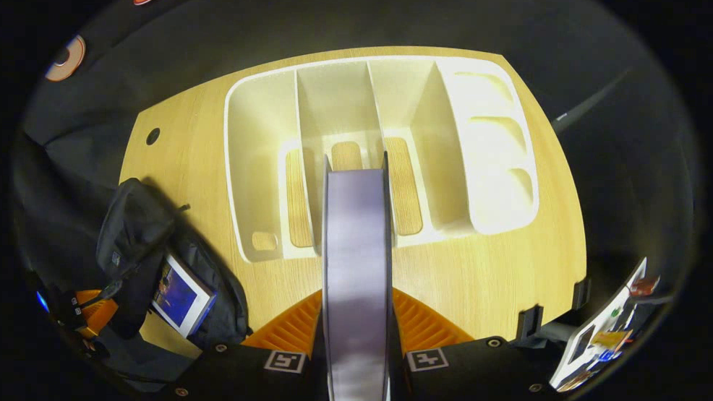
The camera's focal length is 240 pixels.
| point-to-point distance the spot at pixel <171, 296>–the spot at pixel <332, 303> (cm) | 41 |
| the spot at pixel <332, 303> camera distance (cm) | 11 |
| nearer of the spot at pixel <520, 61> and the spot at pixel <483, 149> | spot at pixel <483, 149> |
